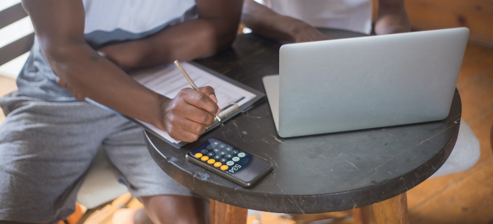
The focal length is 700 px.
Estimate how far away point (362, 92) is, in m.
1.08
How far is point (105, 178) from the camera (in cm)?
140.1
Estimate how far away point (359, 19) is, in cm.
168.6
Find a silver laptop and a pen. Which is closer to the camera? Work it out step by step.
Silver laptop: pixel (364, 81), depth ≈ 106.8 cm
Pen: pixel (191, 82), depth ≈ 118.1 cm
Compare the depths: 106.8 < 118.1
Closer to the camera: silver laptop
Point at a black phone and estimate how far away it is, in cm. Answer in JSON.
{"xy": [230, 162], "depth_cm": 109.6}
